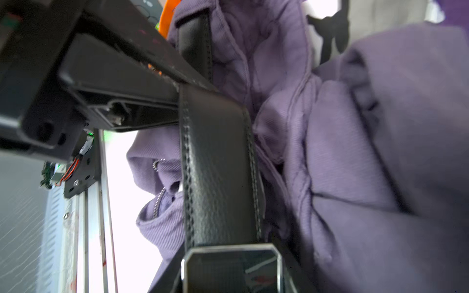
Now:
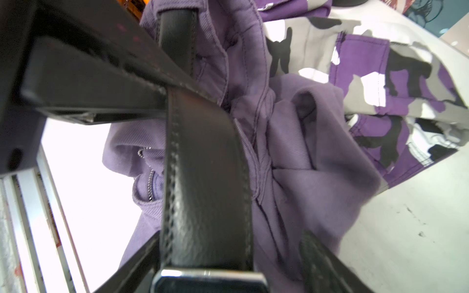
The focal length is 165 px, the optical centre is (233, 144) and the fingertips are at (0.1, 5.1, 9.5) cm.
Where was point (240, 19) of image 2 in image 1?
[272, 3]
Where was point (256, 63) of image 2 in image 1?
[293, 48]
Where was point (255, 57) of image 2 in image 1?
[291, 41]
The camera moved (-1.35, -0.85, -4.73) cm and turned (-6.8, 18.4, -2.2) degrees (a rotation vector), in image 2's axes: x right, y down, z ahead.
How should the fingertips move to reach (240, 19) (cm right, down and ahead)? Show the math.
Match in image 1: (272, 3)
Lens distortion: small
Without the rotation = (272, 3) rotated by (6.8, -18.4, 2.2) degrees = (226, -29)
Parallax in y = -29 − 19 = -48 px
Pixels from centre = -29 − 144 = -173 px
Depth = (focal length × move down − pixels from centre × move ahead) / parallax = (165 × (-0.85) − (-173) × (-4.73)) / (-48) = (-140.25 − 818.29) / (-48) = -958.54 / (-48) = 20.0 cm
Right of the camera ≈ 0.9 cm
Down from the camera ≈ -14.2 cm
Offset = (right, down, depth) − fingertips = (0.9, -14.2, 20.0) − (0.1, 5.1, 9.5) = (0.8, -19.3, 10.5) cm
If I closed now, would that point be between the fingertips? no
